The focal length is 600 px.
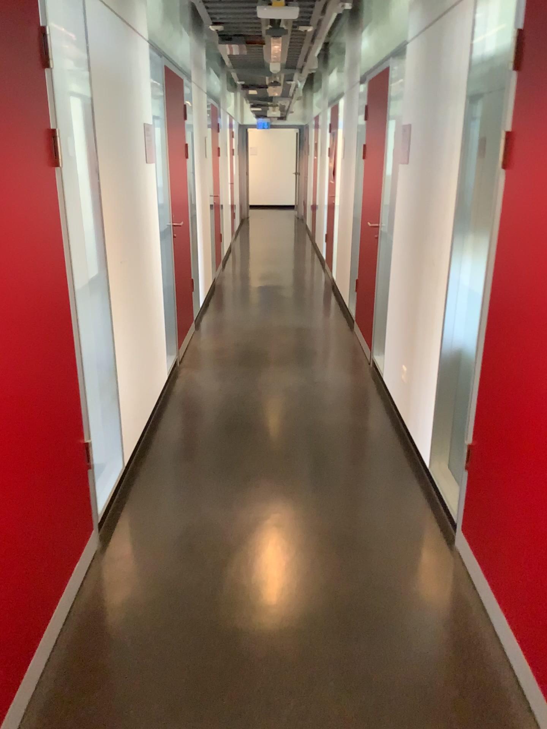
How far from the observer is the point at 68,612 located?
7.00 ft

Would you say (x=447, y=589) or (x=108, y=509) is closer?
(x=447, y=589)

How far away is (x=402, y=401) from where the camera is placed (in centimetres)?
360

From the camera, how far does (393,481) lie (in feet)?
9.84

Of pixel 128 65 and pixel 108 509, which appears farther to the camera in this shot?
pixel 128 65

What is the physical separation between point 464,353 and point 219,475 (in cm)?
134

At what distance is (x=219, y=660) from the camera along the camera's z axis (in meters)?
1.95

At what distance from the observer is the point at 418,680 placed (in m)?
1.87

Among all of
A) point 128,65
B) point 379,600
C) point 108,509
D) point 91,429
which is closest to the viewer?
point 379,600

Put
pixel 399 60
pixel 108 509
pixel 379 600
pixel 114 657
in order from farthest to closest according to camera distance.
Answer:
pixel 399 60 > pixel 108 509 > pixel 379 600 > pixel 114 657

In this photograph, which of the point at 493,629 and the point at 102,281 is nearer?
the point at 493,629

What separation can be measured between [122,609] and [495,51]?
2.52 meters

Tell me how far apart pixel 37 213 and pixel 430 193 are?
1991 millimetres

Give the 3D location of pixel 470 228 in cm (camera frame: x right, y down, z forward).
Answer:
(83, -54, 255)

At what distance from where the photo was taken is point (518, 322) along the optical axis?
198 cm

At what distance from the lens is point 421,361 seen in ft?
10.5

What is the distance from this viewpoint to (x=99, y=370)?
2592 millimetres

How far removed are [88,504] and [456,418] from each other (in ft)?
5.42

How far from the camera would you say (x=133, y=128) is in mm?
3160

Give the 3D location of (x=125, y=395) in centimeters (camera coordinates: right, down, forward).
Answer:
(-74, 20, 305)

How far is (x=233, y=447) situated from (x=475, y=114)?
204cm

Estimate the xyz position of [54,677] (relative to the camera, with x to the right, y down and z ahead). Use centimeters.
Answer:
(-68, 100, 188)

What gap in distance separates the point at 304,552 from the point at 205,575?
1.37ft
